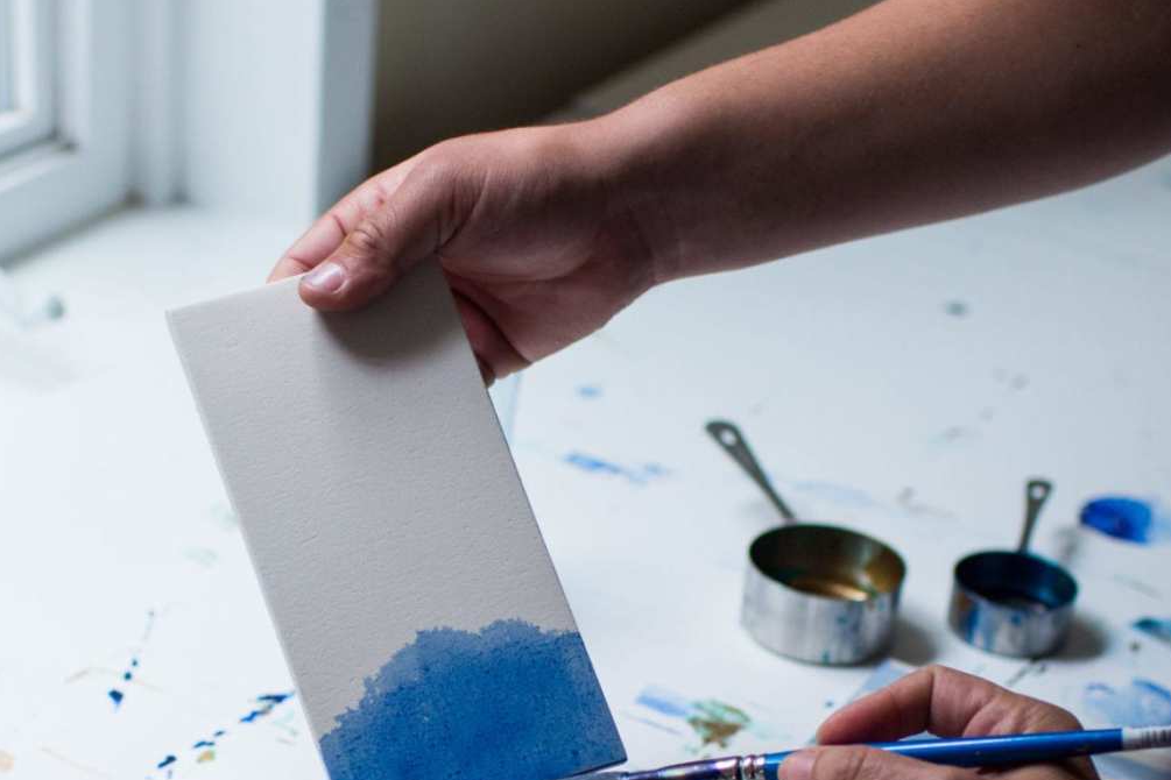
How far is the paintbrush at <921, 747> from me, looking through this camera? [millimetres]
896 millimetres.

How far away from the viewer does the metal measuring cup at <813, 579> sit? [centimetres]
110.8 centimetres.

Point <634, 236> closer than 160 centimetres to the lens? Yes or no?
Yes.

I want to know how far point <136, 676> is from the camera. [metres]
1.021 metres.

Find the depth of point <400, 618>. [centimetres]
90.5 centimetres.

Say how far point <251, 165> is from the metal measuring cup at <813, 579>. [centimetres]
35.6 centimetres.

